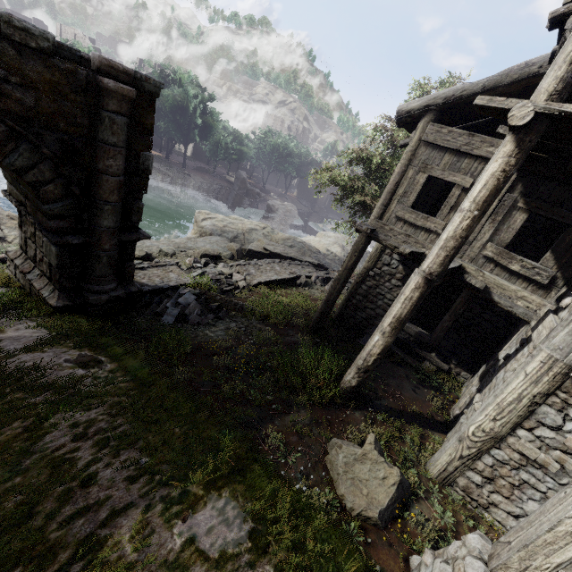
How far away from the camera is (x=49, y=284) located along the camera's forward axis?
7.36m

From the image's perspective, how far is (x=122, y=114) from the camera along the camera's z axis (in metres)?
6.07

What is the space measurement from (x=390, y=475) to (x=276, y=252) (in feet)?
51.7

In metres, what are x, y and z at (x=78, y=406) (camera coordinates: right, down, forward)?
(-3.39, 1.96, 4.66)

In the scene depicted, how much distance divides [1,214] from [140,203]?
10.7 metres

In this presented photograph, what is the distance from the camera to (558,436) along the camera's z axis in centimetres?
431

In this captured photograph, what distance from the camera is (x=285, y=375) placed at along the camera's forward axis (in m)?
6.70

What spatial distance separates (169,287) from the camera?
1016 centimetres

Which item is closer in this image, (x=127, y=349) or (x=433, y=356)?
(x=127, y=349)

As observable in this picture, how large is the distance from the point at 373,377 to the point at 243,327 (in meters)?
4.26

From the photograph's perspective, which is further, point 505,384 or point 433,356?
point 433,356

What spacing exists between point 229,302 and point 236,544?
7585 millimetres

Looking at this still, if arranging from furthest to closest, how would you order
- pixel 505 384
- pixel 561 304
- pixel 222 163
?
pixel 222 163, pixel 561 304, pixel 505 384

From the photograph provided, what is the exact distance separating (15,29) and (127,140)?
230 centimetres

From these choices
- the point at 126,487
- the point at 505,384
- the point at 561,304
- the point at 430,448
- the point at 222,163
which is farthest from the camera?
the point at 222,163

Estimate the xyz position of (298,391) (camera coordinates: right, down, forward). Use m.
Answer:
(0.27, 2.37, 6.45)

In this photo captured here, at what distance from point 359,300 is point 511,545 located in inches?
341

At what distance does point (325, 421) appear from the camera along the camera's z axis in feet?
19.8

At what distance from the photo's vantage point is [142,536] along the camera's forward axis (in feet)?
10.9

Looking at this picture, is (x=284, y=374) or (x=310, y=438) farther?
(x=284, y=374)

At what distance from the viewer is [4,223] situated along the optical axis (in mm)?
12883

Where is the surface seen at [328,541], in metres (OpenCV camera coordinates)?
(0.57, 3.45, 3.87)

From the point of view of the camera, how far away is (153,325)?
7945mm
